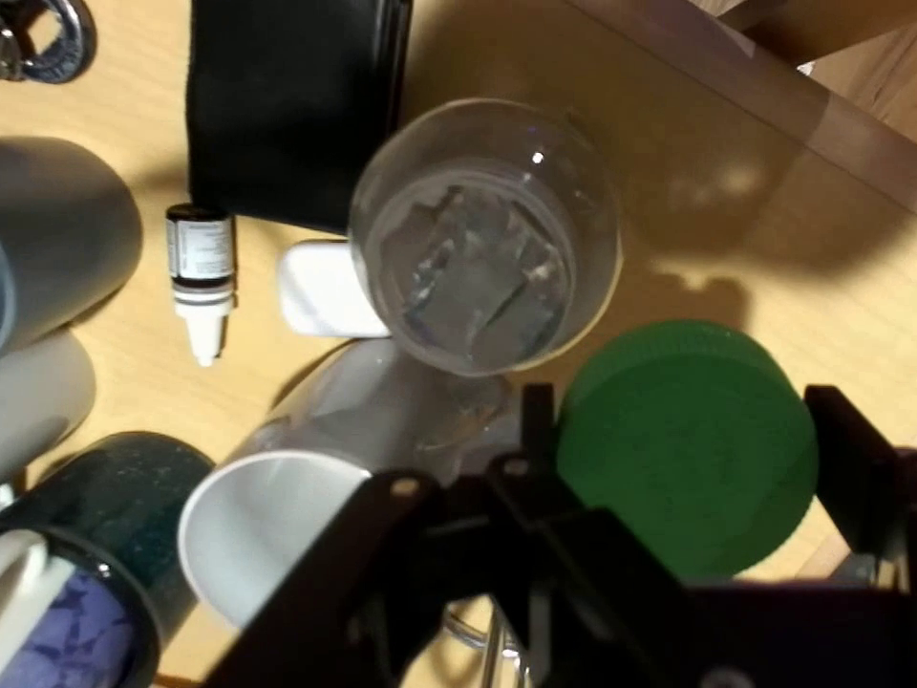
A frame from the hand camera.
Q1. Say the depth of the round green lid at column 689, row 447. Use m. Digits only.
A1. 0.154

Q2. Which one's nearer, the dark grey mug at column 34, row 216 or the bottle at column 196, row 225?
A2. dark grey mug

